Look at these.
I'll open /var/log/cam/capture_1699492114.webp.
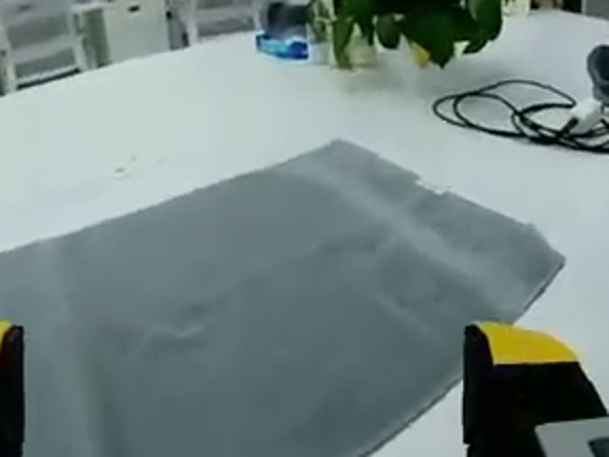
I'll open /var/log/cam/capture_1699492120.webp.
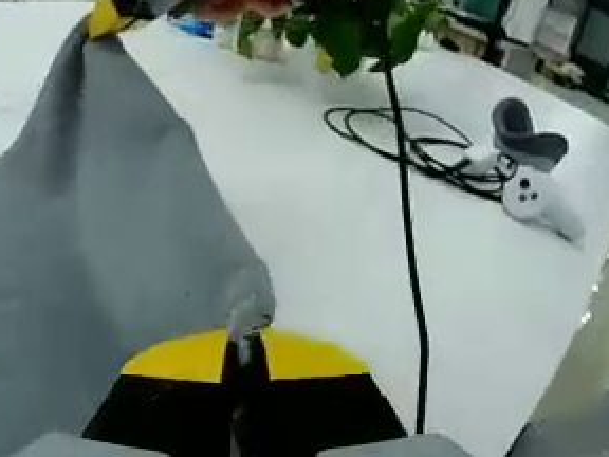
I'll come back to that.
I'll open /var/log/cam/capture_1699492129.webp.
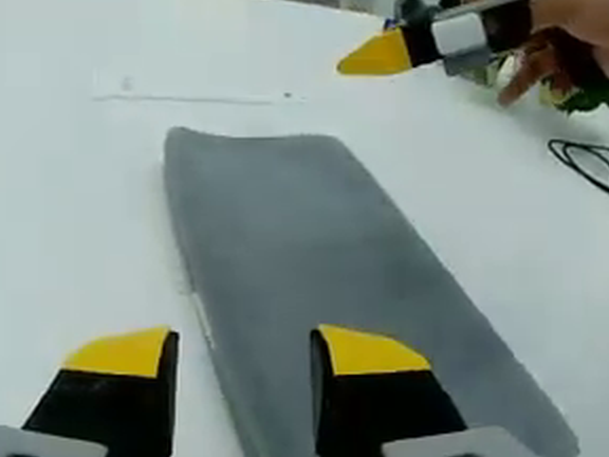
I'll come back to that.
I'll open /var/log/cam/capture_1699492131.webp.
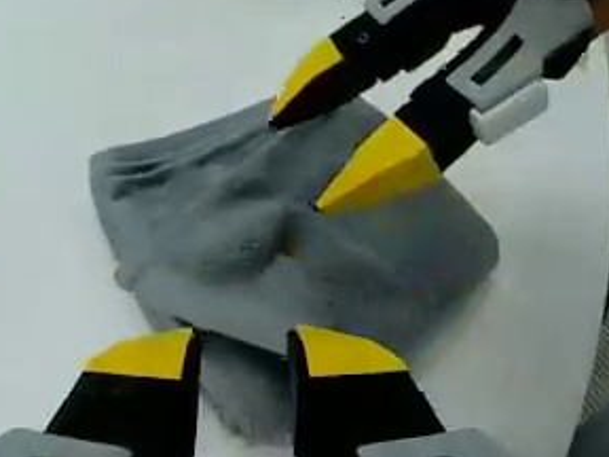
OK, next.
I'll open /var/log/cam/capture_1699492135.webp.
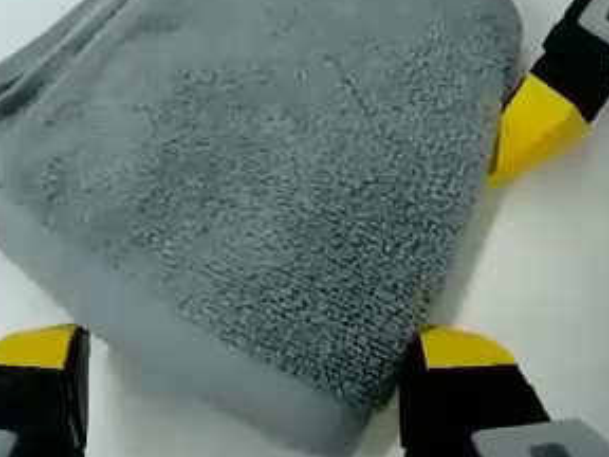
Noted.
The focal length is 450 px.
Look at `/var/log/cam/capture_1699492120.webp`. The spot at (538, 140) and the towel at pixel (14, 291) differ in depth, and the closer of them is the towel at pixel (14, 291).
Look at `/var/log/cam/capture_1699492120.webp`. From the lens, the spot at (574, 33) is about 524.9 centimetres away.
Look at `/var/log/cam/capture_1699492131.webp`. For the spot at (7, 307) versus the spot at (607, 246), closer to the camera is the spot at (7, 307).
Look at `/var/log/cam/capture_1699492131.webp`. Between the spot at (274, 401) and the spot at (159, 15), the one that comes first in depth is the spot at (274, 401).
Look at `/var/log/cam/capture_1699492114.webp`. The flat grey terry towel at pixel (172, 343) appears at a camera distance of 33.0 centimetres.
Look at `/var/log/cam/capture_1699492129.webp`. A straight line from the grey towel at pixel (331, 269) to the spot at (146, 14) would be 62.5 centimetres long.
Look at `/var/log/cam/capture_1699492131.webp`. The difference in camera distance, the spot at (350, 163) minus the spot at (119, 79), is -16.8 centimetres.
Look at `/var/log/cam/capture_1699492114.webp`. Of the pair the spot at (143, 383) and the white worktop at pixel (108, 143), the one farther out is the white worktop at pixel (108, 143).
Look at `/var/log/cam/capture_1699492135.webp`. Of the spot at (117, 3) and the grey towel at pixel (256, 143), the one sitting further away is the spot at (117, 3).
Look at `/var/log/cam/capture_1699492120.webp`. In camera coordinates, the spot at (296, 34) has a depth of 65.9 centimetres.
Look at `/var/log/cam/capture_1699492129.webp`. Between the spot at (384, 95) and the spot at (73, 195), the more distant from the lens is the spot at (384, 95).
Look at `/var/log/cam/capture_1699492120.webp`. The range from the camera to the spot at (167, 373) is 9.2 centimetres.
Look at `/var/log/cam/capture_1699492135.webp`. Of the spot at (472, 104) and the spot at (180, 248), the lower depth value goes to the spot at (180, 248).
